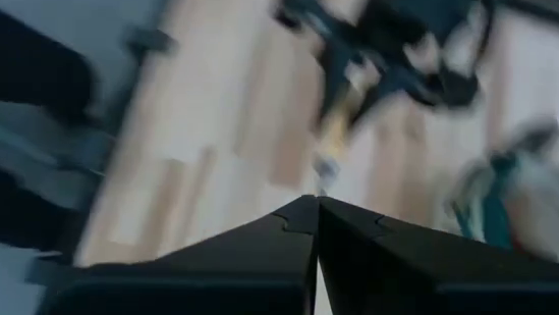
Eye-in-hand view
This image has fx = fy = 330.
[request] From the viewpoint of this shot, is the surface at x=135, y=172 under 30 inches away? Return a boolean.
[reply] true
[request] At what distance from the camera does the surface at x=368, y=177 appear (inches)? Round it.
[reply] about 18 inches
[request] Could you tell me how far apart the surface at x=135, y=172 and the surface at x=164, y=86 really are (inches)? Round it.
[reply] about 5 inches
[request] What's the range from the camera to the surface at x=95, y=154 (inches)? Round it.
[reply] about 15 inches
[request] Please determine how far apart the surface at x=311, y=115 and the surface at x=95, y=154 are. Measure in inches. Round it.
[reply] about 11 inches
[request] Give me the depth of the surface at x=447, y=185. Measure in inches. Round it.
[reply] about 18 inches
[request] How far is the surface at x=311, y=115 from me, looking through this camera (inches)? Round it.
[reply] about 18 inches
